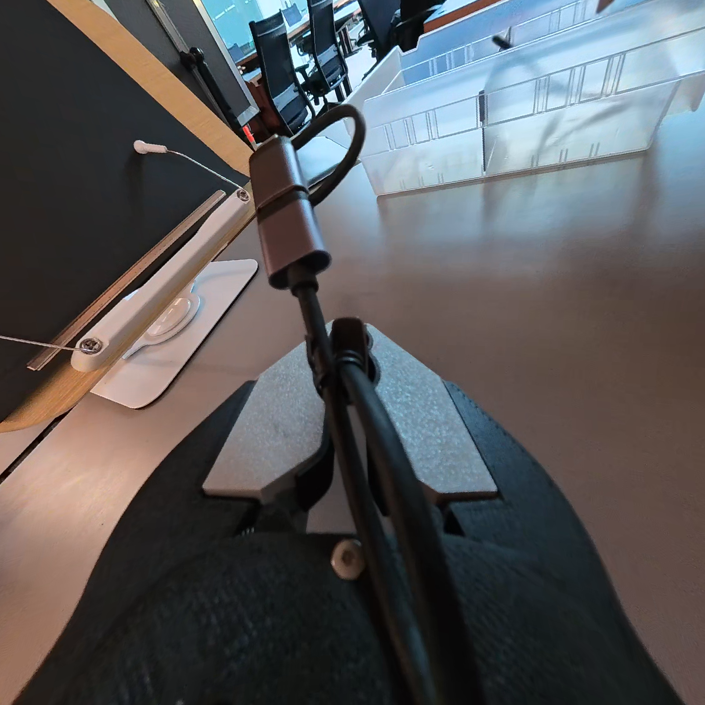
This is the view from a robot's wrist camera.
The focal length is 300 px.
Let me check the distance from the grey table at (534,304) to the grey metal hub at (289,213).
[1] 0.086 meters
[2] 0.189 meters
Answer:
2
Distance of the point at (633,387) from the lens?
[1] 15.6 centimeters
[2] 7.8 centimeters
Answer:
1
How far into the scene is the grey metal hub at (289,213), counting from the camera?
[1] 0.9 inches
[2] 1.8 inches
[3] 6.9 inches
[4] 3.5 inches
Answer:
4
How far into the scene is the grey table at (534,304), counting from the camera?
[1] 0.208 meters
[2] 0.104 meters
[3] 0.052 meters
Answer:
1
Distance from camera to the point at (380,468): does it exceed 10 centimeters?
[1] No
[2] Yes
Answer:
1
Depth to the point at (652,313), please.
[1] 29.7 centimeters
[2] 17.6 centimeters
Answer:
2
